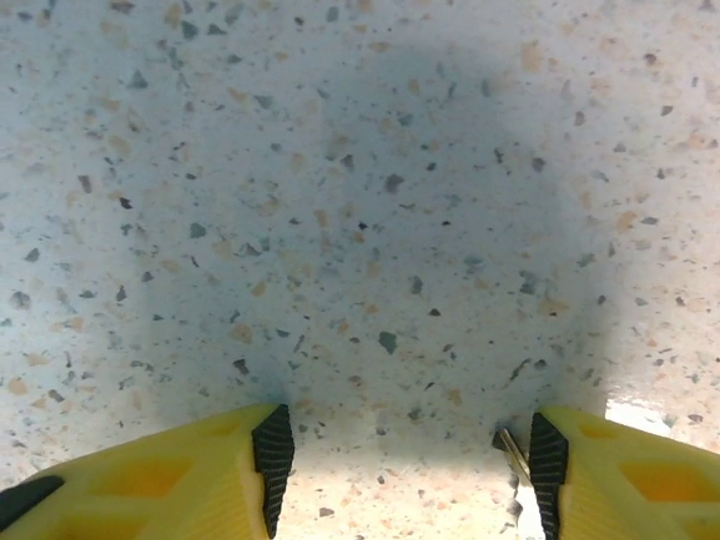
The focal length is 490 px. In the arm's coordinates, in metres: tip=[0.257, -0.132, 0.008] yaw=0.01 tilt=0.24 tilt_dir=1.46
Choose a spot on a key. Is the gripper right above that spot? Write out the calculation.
Key: pixel (513, 450)
Going straight down, the gripper lands at: (405, 428)
Gap right in the picture ≈ 0.021 m
Gap up in the picture ≈ -0.004 m
Picture right, in the arm's axes = (cos(yaw), sin(yaw)) = (cos(0.01), sin(0.01)) = (1.000, 0.010)
Picture up, in the arm's axes = (-sin(yaw), cos(yaw)) = (-0.010, 1.000)
Move = gap right · picture right + gap up · picture up = 0.021 · (1.000, 0.010) + (-0.004) · (-0.010, 1.000) = (0.021, -0.004) m
Goal = tip + move = (0.257, -0.132) + (0.021, -0.004) = (0.278, -0.136) m
Distance to move = √(0.021² + (-0.004)²) = 0.021 m
Lined up (within 0.02 m)? 0.021 ≥ 0.02, so no
